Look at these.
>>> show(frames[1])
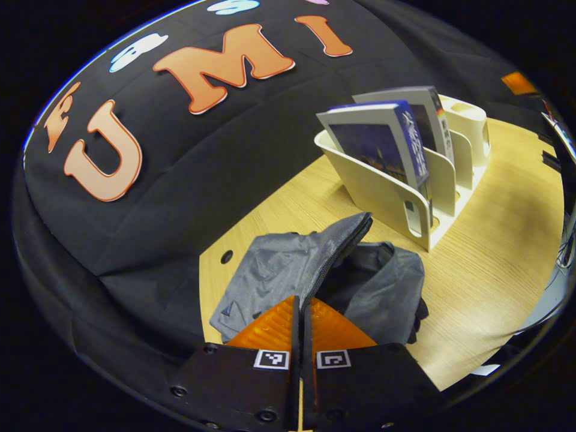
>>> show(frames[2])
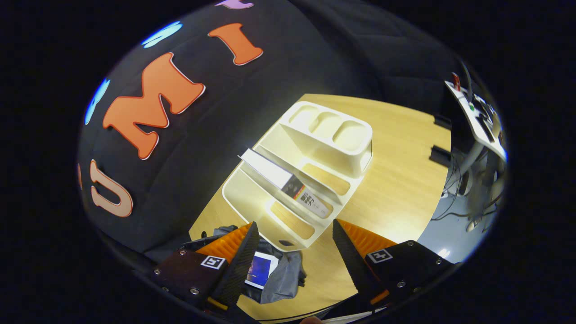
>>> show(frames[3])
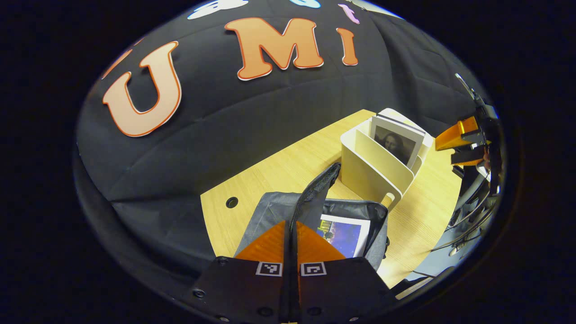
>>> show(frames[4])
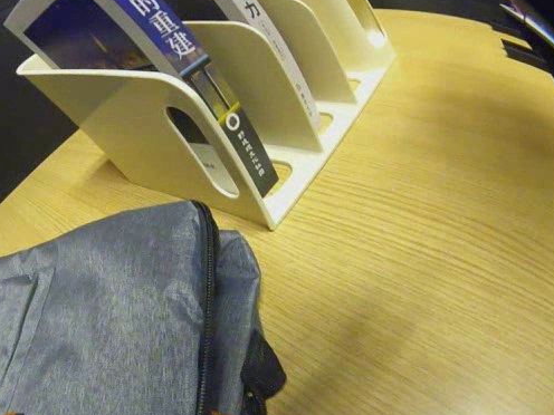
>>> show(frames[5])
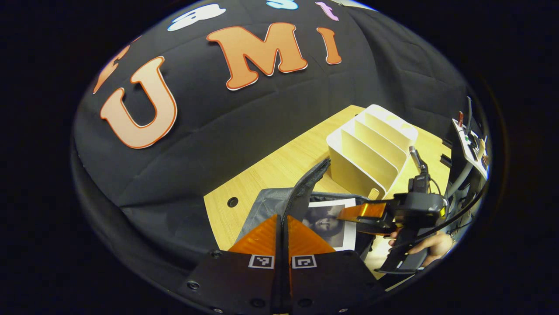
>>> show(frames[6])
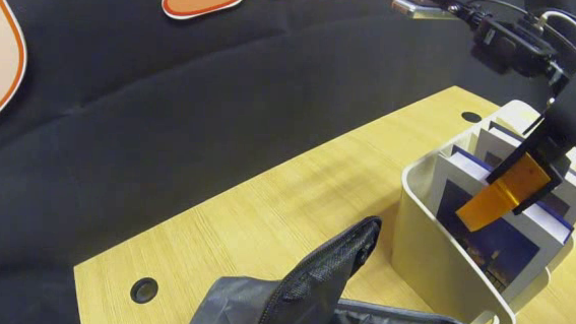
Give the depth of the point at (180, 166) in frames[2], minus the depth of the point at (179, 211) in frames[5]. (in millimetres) -83 mm
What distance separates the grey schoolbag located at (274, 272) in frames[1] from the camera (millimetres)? 396 mm
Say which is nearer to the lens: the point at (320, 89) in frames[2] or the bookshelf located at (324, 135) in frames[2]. The bookshelf located at (324, 135) in frames[2]
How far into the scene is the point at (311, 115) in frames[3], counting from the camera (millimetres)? 706 mm
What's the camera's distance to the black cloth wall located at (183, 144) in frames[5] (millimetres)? 453 mm
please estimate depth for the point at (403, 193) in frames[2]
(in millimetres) 280 mm
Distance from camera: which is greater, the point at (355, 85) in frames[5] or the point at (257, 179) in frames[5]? The point at (355, 85) in frames[5]
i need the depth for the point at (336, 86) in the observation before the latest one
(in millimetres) 744 mm
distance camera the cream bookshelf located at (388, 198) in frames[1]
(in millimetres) 263 mm
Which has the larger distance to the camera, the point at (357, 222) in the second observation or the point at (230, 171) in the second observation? The point at (230, 171) in the second observation
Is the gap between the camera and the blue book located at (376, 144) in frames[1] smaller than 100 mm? No
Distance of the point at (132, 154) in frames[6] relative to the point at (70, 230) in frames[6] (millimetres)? 225 mm
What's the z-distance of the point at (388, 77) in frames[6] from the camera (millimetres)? 777 mm
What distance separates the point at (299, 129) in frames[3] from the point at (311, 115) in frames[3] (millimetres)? 104 mm
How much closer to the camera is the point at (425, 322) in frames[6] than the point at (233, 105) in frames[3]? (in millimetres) 102 mm
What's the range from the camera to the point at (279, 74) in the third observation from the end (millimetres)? 256 mm
